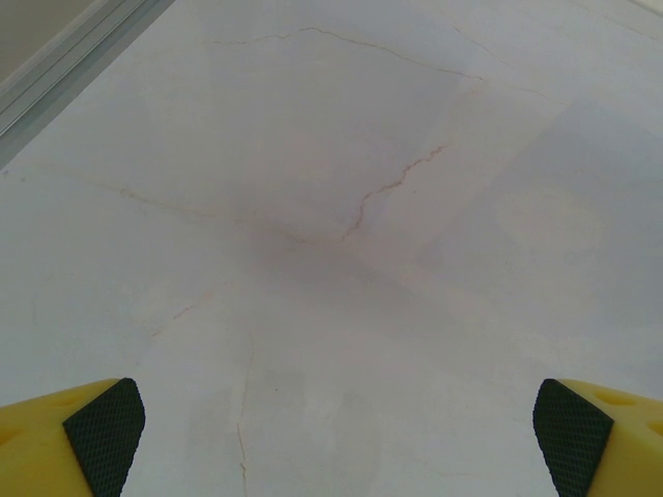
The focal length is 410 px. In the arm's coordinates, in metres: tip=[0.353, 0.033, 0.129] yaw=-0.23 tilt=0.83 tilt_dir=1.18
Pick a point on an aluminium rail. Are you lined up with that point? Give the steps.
Aluminium rail: at (62, 67)
Where the gripper would land if it went straight down: (301, 403)
Offset right in the image ≈ -0.155 m
Offset up in the image ≈ 0.200 m
Image right, in the arm's axes = (cos(yaw), sin(yaw)) = (cos(-0.23), sin(-0.23)) = (0.974, -0.228)
Image up, in the arm's axes = (-sin(yaw), cos(yaw)) = (0.228, 0.974)
Move = offset right * image right + offset up * image up = -0.155 * (0.974, -0.228) + 0.200 * (0.228, 0.974) = (-0.105, 0.230) m
New position = tip + move = (0.353, 0.033) + (-0.105, 0.230) = (0.248, 0.263) m
Distance to move = sqrt((-0.105)^2 + 0.230^2) = 0.253 m
Lined up (within 0.02 m)? 0.253 >= 0.02, so no
